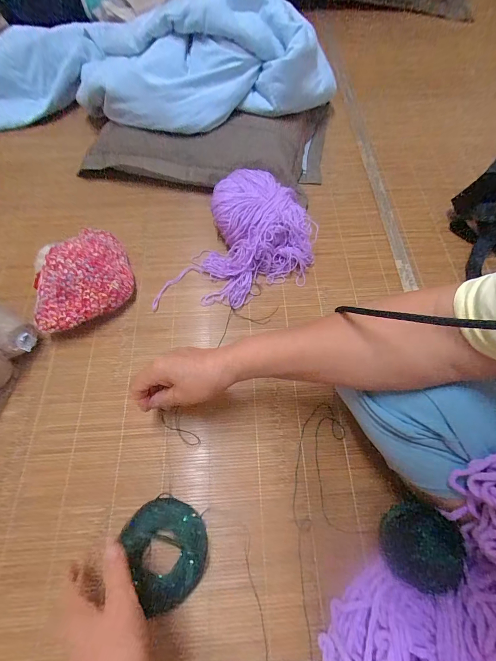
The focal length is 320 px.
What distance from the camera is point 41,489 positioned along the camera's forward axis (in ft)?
1.31

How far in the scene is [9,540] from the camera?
1.229 ft

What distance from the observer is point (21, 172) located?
0.68 m

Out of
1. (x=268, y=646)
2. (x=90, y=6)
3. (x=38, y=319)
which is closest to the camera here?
(x=268, y=646)

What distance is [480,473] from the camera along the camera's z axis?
11.51 inches

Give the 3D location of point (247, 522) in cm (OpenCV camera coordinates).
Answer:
(0.0, 23.3, 38.4)

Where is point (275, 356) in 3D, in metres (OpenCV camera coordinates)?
(0.027, 0.026, 0.319)

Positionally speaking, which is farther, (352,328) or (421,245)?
(421,245)

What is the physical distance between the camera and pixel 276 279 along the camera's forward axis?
54.4cm

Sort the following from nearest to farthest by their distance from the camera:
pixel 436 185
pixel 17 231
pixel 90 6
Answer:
pixel 17 231 < pixel 436 185 < pixel 90 6

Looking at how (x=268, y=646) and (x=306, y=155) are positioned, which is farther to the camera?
(x=306, y=155)

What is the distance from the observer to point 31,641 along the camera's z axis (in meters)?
0.33

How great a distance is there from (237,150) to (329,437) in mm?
552

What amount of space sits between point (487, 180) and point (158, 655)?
0.79 metres

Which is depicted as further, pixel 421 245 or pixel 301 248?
pixel 421 245

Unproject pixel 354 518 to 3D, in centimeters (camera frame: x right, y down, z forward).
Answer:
(13.1, 23.1, 38.8)

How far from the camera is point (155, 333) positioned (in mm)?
499

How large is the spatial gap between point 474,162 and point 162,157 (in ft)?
2.38

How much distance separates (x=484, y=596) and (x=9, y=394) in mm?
606

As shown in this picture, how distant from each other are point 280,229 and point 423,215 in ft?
1.08

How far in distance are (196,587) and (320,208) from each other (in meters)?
0.62

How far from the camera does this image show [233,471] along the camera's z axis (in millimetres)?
412

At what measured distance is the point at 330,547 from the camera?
0.37 meters
